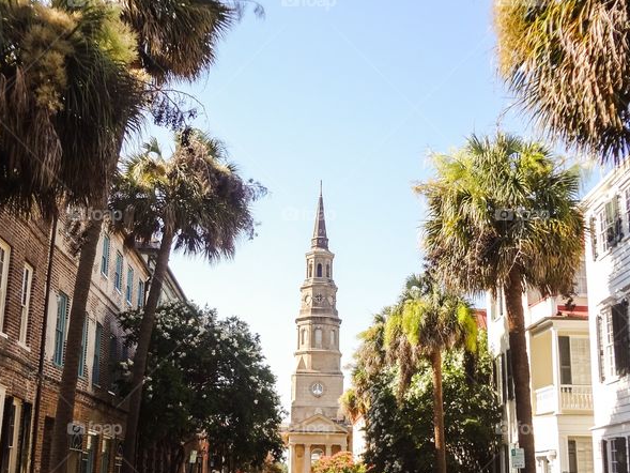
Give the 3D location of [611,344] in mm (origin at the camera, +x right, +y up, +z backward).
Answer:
(7689, -2802, -22346)

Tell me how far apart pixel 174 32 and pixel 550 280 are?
10.4 meters

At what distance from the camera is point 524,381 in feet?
67.6

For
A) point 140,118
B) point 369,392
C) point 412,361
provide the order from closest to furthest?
point 140,118
point 412,361
point 369,392

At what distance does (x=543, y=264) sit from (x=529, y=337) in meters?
10.1

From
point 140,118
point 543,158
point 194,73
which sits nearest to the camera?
point 140,118

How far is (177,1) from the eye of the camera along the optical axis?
1556 cm

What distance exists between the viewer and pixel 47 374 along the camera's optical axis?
22.8 m

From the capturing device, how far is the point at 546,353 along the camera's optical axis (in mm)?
29240

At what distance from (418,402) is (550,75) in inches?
939

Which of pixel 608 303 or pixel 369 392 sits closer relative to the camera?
pixel 608 303

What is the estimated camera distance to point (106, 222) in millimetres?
23986

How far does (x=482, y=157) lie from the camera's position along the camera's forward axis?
67.9 feet

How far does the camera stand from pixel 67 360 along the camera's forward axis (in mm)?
15577

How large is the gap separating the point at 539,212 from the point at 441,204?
2.36m

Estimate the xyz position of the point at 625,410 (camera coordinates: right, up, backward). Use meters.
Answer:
(7.66, -4.30, -21.19)

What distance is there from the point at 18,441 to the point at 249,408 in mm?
11733

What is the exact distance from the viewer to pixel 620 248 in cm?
2180

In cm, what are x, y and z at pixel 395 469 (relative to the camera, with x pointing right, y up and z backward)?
(318, -922, -3356)

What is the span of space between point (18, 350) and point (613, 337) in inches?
586

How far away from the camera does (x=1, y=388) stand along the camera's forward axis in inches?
732

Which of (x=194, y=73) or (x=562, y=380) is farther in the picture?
(x=562, y=380)

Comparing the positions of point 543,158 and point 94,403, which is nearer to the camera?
point 543,158
